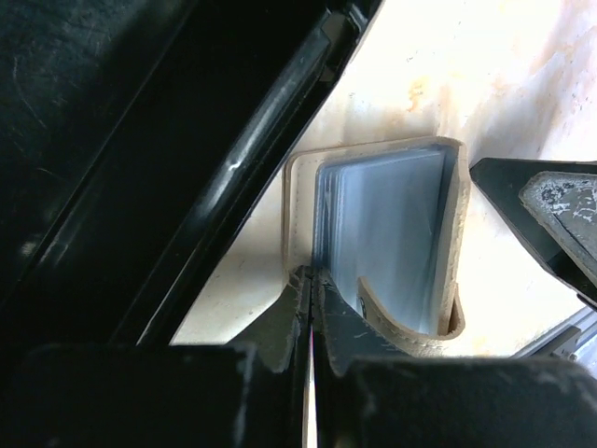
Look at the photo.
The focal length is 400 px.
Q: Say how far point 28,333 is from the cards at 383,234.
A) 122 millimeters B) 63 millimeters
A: A) 122 millimeters
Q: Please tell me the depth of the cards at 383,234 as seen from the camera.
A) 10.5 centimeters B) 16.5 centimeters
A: B) 16.5 centimeters
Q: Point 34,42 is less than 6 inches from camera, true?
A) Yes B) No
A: A) Yes
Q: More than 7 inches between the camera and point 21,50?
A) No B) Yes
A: A) No
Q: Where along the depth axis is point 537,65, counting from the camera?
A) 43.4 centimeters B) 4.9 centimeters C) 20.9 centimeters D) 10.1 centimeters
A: C) 20.9 centimeters
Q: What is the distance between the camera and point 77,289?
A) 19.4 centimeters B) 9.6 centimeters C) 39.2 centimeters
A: B) 9.6 centimeters
